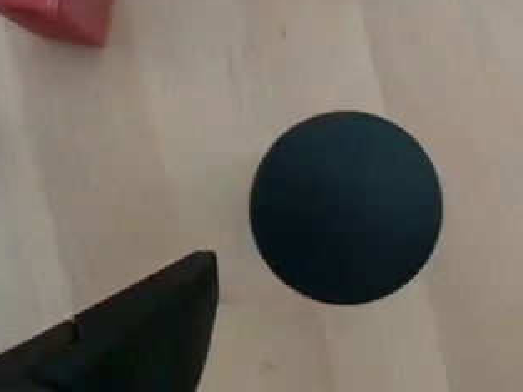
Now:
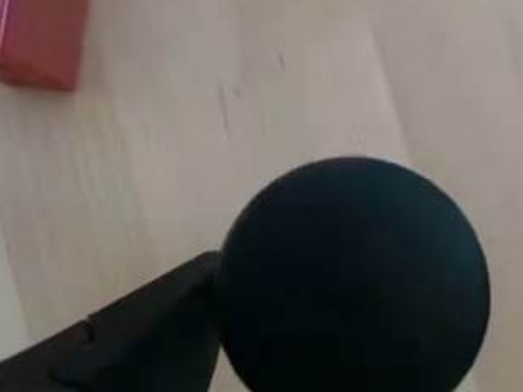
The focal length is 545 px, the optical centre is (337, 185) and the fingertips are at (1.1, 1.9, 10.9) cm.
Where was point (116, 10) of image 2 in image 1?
out of view
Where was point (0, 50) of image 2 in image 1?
[57, 10]
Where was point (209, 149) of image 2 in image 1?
[218, 101]
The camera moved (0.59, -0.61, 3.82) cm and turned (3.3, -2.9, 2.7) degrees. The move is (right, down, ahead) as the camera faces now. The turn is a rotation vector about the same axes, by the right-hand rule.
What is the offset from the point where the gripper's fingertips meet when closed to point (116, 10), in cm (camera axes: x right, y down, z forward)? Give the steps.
Same point in image 1: out of view, so can't triangulate
Depth: about 19.1 cm
Right of the camera = (x - centre x) * depth / focal length = (116 - 337) * 19.1 / 545 = -7.7 cm
Down from the camera = (y - centre y) * depth / focal length = (10 - 185) * 19.1 / 545 = -6.1 cm
Offset = (right, down, depth) - fingertips = (-7.7, -6.1, 19.1) - (1.1, 1.9, 10.9) = (-8.8, -8.0, 8.2) cm
Is that point where the fingertips would close? no
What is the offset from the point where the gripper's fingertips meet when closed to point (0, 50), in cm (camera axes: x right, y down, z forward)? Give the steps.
Same point in image 1: (57, 10)
Lens distortion: small
Without the rotation = (57, 10) rotated by (-3.3, 2.9, -2.7) degrees = (88, 60)
Disparity in x = 88 - 0 = 88 px
Pixels from centre = 88 - 337 = -249 px
Depth = (focal length * move right - pixels from centre * move ahead) / disparity = (545 * 0.59 - (-249) * 3.82) / 88 = (321.55 - (-951.18)) / 88 = 1272.73 / 88 = 14.5 cm
Right of the camera = (x - centre x) * depth / focal length = (0 - 337) * 14.5 / 545 = -9.0 cm
Down from the camera = (y - centre y) * depth / focal length = (50 - 185) * 14.5 / 545 = -3.6 cm
Offset = (right, down, depth) - fingertips = (-9.0, -3.6, 14.5) - (1.1, 1.9, 10.9) = (-10.1, -5.5, 3.6) cm
Is that point where the fingertips would close? no
